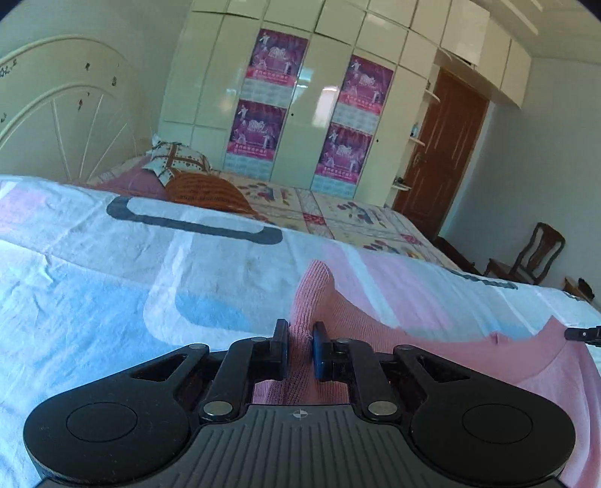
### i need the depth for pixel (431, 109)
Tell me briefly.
The distance between the lens and pixel (431, 109) is 8.3 feet.

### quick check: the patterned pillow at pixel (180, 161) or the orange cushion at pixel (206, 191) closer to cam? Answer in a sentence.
Of the patterned pillow at pixel (180, 161) and the orange cushion at pixel (206, 191), the one in front from the camera's view is the orange cushion.

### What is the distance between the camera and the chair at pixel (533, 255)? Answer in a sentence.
Seen from the camera, the chair at pixel (533, 255) lies at a depth of 6.5 feet.

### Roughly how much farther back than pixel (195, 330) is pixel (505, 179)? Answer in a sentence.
The distance from the camera to pixel (505, 179) exceeds that to pixel (195, 330) by 7.4 feet.

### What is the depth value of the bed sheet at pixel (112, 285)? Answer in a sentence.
By my estimate, the bed sheet at pixel (112, 285) is 0.7 feet from the camera.

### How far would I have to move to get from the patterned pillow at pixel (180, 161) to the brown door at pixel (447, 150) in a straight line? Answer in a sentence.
The actual distance between the patterned pillow at pixel (180, 161) and the brown door at pixel (447, 150) is close to 9.5 feet.

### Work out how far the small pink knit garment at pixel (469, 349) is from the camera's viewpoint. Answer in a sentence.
In camera coordinates, the small pink knit garment at pixel (469, 349) has a depth of 0.9 feet.

